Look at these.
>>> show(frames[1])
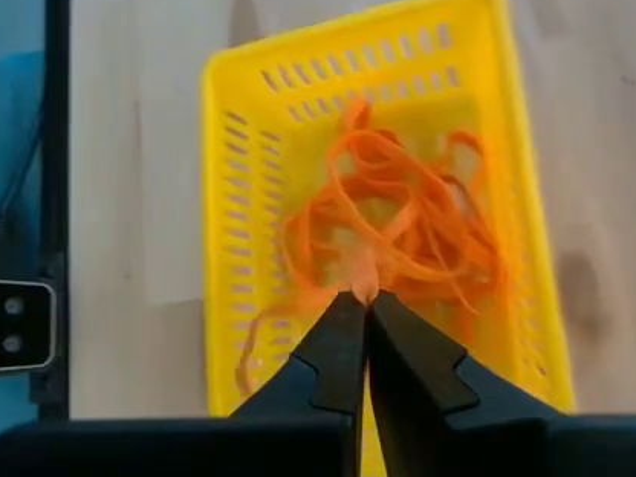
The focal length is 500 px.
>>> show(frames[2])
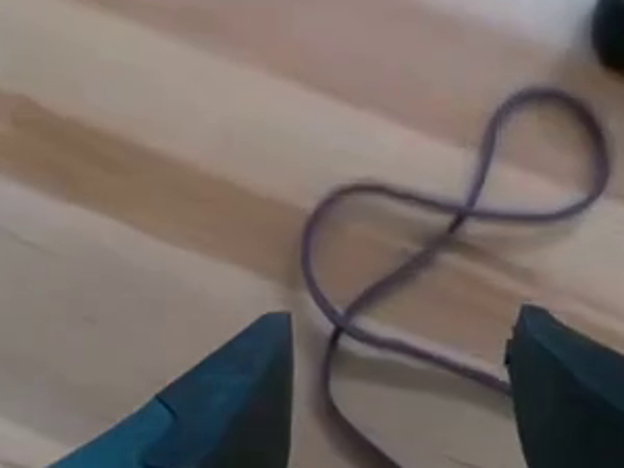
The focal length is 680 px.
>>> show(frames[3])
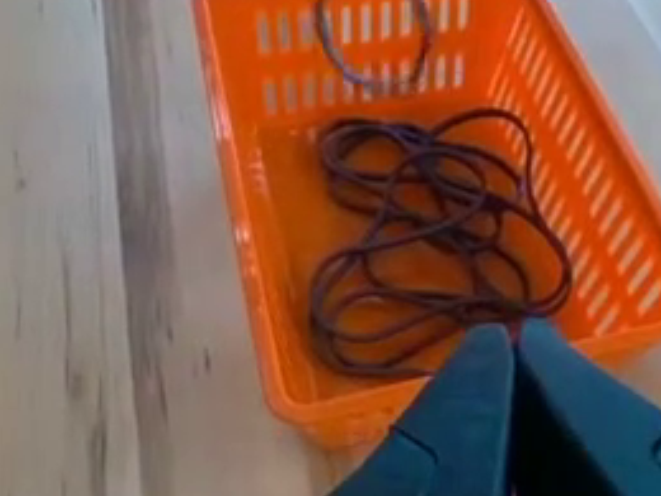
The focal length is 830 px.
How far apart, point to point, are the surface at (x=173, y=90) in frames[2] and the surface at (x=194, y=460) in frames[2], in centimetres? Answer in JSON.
{"estimate_cm": 11.2}
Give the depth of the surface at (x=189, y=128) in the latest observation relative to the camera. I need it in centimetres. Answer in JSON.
{"estimate_cm": 30.8}
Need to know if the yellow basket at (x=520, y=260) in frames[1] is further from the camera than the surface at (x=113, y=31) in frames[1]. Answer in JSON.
{"estimate": false}
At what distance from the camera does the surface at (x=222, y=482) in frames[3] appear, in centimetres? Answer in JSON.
{"estimate_cm": 23.4}
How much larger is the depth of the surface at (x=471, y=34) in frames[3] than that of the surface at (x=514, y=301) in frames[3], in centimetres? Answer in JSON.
{"estimate_cm": 3.9}
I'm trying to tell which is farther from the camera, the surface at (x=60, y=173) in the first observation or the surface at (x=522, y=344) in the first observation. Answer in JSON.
{"estimate": "surface at (x=60, y=173) in the first observation"}
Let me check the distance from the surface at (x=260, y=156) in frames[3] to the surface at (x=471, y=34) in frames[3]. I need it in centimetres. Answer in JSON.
{"estimate_cm": 8.7}
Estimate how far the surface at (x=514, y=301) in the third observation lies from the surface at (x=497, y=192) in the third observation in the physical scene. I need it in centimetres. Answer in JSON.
{"estimate_cm": 4.7}
